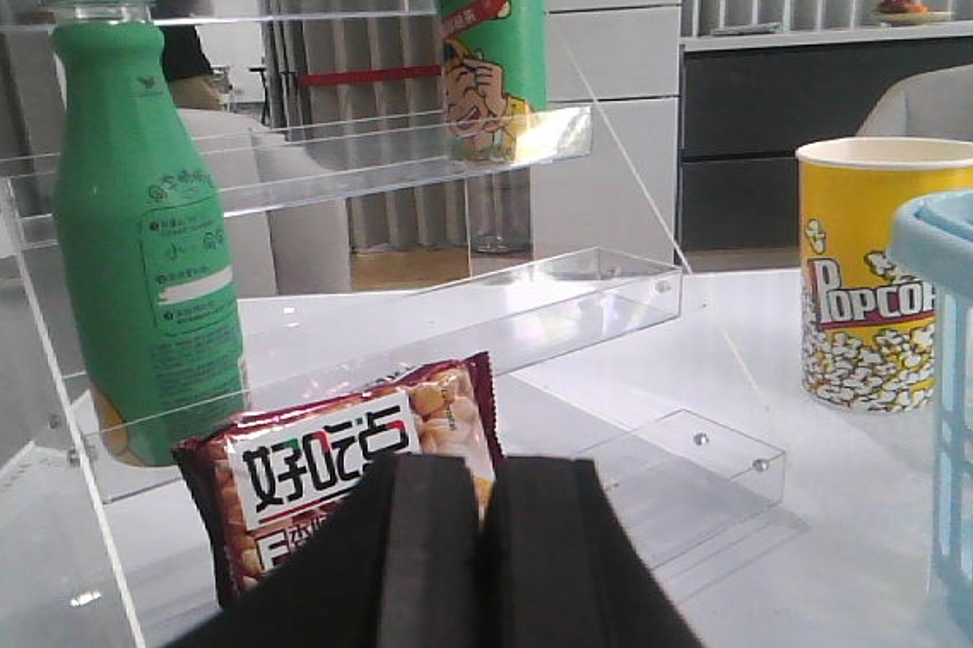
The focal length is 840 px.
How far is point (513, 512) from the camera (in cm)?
9.8
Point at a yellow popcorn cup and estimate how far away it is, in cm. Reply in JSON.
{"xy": [876, 279], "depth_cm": 55.2}
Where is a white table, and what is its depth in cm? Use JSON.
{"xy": [826, 621], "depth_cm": 39.5}
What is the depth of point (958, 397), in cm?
35.6
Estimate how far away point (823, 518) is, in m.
0.474
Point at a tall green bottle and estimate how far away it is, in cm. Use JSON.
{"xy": [134, 228], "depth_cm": 32.8}
